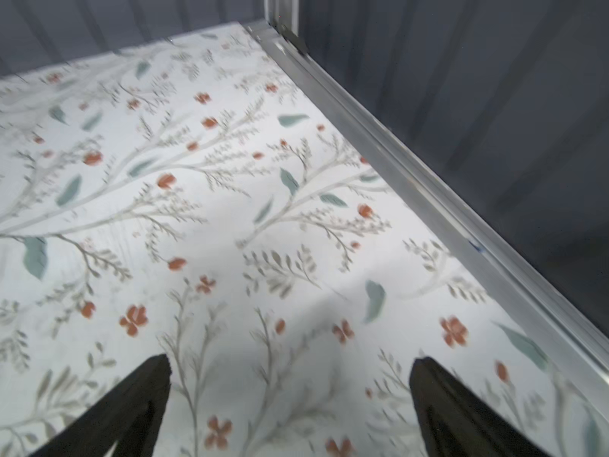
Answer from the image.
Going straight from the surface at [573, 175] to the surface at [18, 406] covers thirty-eight centimetres.
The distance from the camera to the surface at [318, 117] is twenty-six centimetres.
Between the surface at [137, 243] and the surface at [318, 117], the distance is twenty centimetres.
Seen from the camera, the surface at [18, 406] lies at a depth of thirteen centimetres.
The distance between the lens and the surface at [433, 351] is sixteen centimetres.
